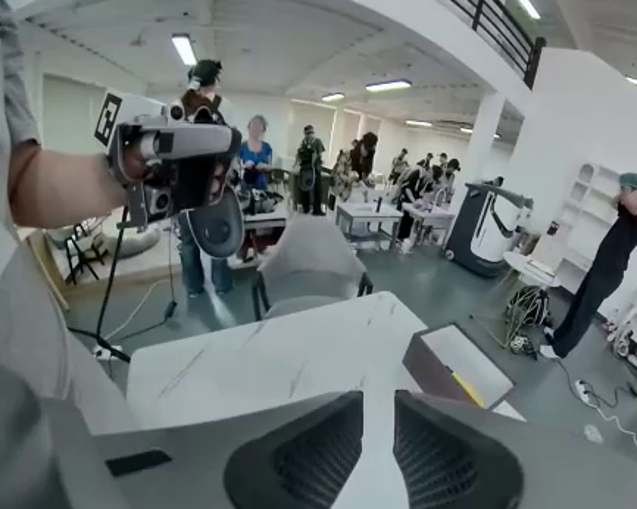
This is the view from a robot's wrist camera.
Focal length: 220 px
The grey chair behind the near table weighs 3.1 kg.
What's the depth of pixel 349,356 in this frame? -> 17.3 inches
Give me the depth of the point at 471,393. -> 9.7 inches
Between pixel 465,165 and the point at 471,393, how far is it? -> 128.5 inches
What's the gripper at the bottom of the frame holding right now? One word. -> Nothing
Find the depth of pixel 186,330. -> 55.3 inches
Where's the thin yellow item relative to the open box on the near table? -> Inside the box
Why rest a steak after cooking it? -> So it keeps its juices
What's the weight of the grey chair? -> The grey chair weighs 3.1 kg.
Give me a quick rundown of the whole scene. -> It's a large, bright indoor workspace with white walls, ceiling lights and a grey-green floor, seen over a pair of dark gripper jaws. A white marble-look table with an open box is up front, with a grey chair behind it and a handheld device held up at the left. Several people are standing or working around white tables further back.
